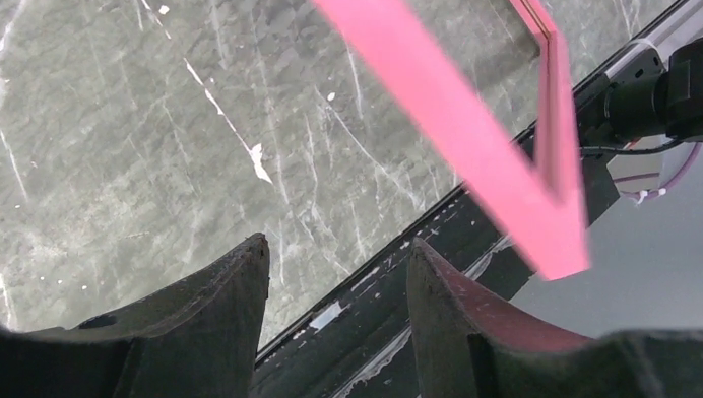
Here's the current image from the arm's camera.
1. Quick one: depth of the point at (212, 109)?
[1] 147.9 cm [2] 55.2 cm [3] 33.7 cm [4] 90.4 cm
3
2. Estimate depth: the point at (684, 361).
[1] 2.0 cm [2] 3.2 cm
2
3. Please tell me the depth of the point at (448, 359) as seen from the camera.
[1] 22.3 cm [2] 5.1 cm [3] 13.7 cm [4] 8.4 cm
4
4. Say the depth of the point at (449, 234).
[1] 41.0 cm [2] 22.1 cm
1
5. Estimate depth: the point at (121, 153).
[1] 31.4 cm [2] 15.8 cm [3] 4.0 cm [4] 8.0 cm
1
6. What's the depth of the point at (375, 163) in this frame?
[1] 27.1 cm [2] 78.4 cm [3] 38.6 cm [4] 55.0 cm
3
7. Compute the depth of the point at (162, 352) in camera coordinates.
[1] 6.8 cm [2] 3.2 cm [3] 14.1 cm
1
